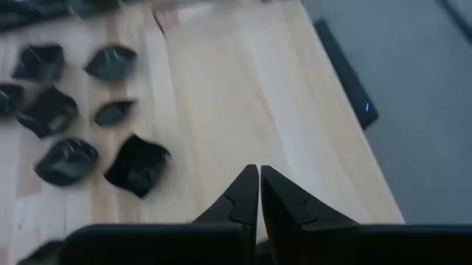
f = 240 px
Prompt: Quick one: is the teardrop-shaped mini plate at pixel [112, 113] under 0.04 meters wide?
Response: no

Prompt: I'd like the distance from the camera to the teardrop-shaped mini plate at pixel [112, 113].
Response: 0.44 meters

